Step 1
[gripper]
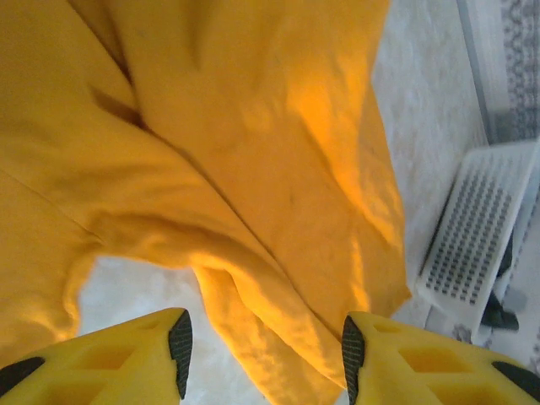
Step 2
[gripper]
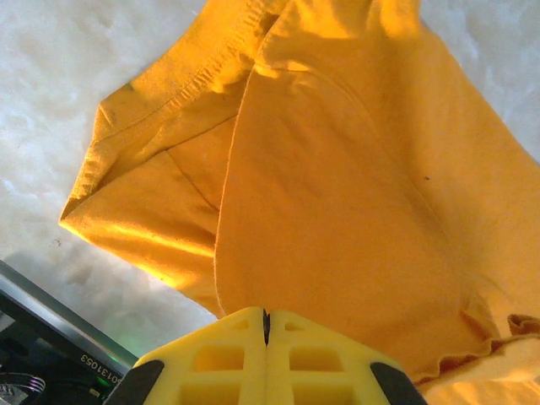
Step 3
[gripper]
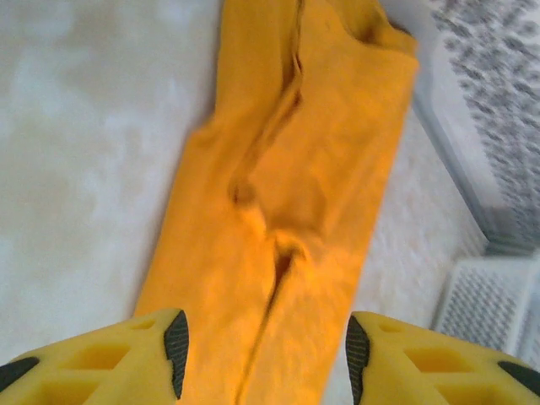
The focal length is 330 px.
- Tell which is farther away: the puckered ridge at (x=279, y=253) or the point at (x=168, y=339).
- The puckered ridge at (x=279, y=253)
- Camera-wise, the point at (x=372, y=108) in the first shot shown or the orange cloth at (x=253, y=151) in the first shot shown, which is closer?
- The orange cloth at (x=253, y=151) in the first shot shown
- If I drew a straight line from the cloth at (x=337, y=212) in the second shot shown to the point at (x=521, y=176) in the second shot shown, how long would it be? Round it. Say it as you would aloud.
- Thirteen centimetres
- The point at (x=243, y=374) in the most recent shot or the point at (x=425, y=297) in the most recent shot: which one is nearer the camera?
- The point at (x=243, y=374) in the most recent shot
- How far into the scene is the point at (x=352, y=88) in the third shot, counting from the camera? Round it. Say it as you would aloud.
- Twenty-six centimetres
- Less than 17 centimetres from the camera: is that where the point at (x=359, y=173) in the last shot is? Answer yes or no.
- No
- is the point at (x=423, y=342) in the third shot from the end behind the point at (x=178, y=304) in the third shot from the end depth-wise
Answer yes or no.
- No
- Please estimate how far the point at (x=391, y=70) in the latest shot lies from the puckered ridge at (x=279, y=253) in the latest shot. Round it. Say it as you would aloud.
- Seventeen centimetres
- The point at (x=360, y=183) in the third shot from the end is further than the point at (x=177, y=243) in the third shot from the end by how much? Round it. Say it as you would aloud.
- Eleven centimetres
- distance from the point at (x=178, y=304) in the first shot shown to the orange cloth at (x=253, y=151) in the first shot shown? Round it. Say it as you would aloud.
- Eleven centimetres
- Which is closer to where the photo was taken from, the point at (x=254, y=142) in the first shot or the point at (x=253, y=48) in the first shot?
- The point at (x=253, y=48) in the first shot
